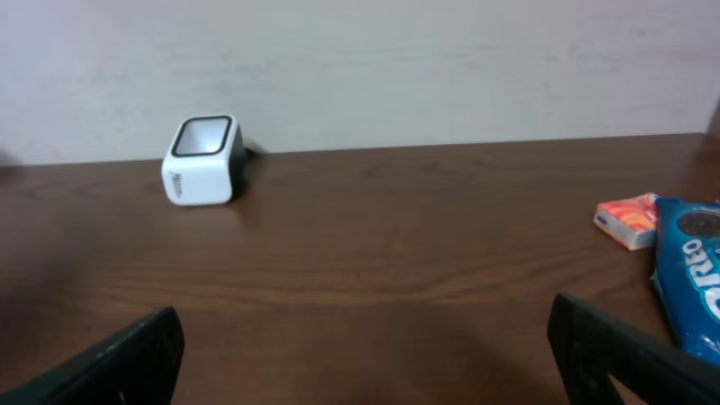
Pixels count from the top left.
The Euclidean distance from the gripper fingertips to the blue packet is 307 mm.
